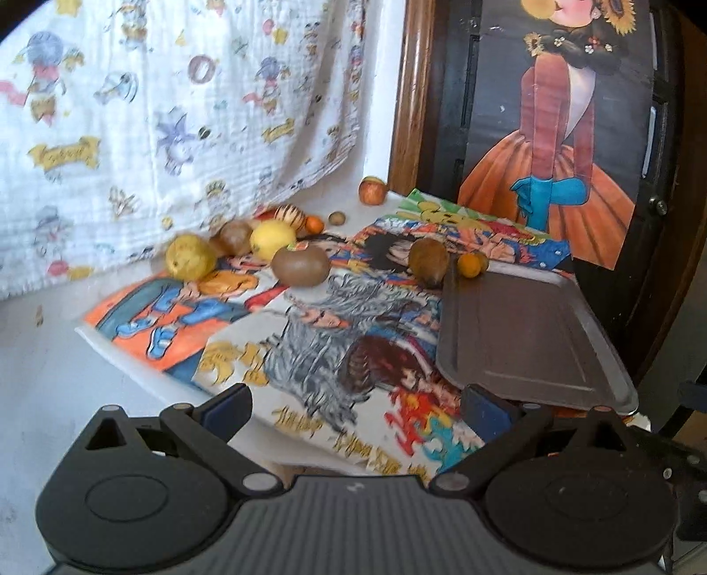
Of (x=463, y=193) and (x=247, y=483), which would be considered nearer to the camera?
(x=247, y=483)

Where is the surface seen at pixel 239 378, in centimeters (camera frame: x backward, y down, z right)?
(-20.0, 4.7, -7.6)

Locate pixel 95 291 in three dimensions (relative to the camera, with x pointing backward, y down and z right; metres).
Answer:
(-0.255, -0.015, -0.266)

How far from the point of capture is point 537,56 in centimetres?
63.7

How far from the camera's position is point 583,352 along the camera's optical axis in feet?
0.941

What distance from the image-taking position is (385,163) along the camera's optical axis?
2.557 ft

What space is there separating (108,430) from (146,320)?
220 mm

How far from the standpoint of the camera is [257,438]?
0.580 feet

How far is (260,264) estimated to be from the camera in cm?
39.4

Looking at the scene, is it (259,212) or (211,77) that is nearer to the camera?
(211,77)

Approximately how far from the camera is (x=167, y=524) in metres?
0.039

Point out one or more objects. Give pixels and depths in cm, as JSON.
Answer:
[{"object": "apple", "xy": [371, 191], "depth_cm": 69.7}, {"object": "printed cloth", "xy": [154, 111], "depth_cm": 22.7}, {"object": "dark metal tray", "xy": [526, 345], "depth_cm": 29.5}, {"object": "yellow pear", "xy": [189, 258], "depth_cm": 30.7}, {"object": "lemon", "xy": [271, 239], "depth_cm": 37.5}]

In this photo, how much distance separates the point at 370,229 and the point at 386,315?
267mm

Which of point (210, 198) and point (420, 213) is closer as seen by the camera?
point (210, 198)

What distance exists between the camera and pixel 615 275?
839 mm

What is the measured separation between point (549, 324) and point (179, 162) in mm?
446

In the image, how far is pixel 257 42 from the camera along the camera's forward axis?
11.58 inches

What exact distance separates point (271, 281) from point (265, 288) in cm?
1.5
